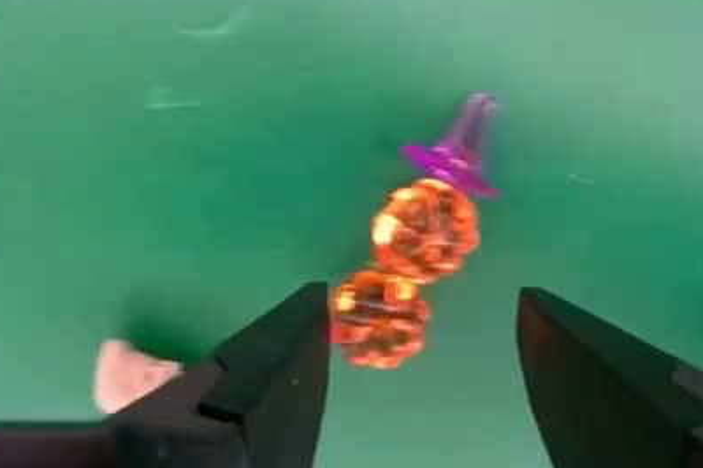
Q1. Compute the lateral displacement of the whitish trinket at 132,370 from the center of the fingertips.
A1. 66 mm left

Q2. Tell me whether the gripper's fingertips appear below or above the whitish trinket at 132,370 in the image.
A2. above

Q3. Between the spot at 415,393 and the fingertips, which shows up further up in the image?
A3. the fingertips

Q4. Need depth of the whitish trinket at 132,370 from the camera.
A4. approximately 130 mm

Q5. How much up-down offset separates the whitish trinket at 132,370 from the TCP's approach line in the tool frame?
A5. 24 mm down

